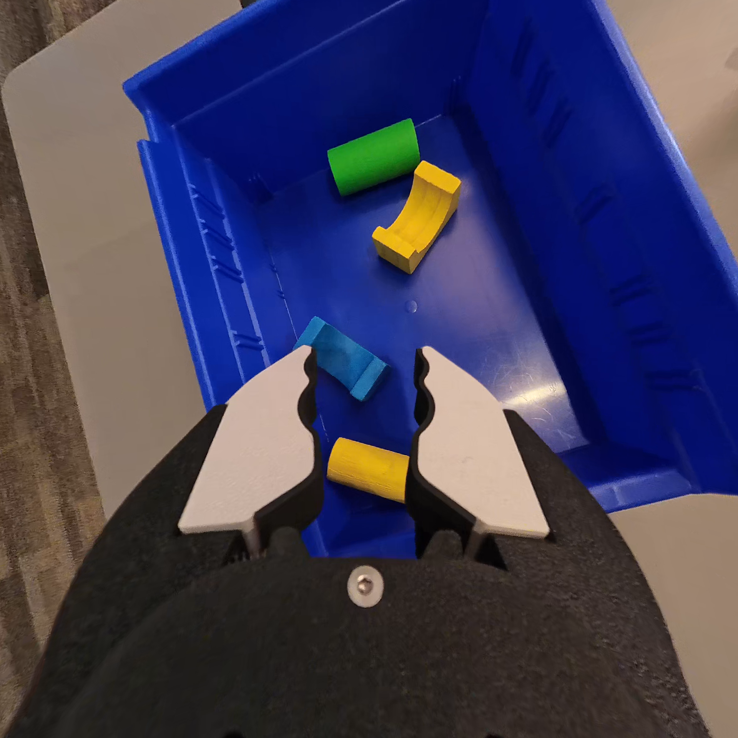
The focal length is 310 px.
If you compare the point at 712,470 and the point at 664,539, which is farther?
the point at 664,539

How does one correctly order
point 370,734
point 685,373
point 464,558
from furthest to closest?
point 685,373 → point 464,558 → point 370,734

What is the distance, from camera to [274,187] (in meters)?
0.250

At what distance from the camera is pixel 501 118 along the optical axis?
0.200 meters

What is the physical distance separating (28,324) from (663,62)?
1898 millimetres

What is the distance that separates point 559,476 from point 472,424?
0.076 ft

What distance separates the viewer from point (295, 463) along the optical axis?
74 mm

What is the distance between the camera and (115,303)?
282 millimetres

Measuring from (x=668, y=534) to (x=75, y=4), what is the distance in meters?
2.441

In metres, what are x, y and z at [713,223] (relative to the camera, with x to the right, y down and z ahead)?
(0.123, -0.052, 0.111)

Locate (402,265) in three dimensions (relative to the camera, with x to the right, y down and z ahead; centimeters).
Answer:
(2.4, -7.4, 22.1)

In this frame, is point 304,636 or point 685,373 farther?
point 685,373

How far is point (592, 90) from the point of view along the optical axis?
5.27 inches

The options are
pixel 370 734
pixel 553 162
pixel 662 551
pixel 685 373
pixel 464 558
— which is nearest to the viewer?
pixel 370 734

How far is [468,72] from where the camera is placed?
0.210 meters

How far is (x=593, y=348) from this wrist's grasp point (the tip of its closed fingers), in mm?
143

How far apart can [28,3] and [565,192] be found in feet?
8.248

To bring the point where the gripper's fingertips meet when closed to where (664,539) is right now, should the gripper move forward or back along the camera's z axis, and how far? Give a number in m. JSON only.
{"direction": "forward", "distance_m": 0.049}

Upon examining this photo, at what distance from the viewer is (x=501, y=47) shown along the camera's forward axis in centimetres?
17.8

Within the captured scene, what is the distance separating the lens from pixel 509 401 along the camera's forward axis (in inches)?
8.43

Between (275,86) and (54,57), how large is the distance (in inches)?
12.80

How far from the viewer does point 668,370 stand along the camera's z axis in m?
0.143

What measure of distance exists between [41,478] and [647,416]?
1.804 metres

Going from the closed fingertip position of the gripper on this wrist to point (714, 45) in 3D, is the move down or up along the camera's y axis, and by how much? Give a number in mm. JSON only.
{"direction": "up", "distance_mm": 204}

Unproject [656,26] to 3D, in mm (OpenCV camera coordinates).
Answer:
(196, -233, 211)

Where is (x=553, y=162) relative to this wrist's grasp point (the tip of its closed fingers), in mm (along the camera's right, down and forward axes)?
(102, -105, 25)

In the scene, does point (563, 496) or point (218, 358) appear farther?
point (218, 358)
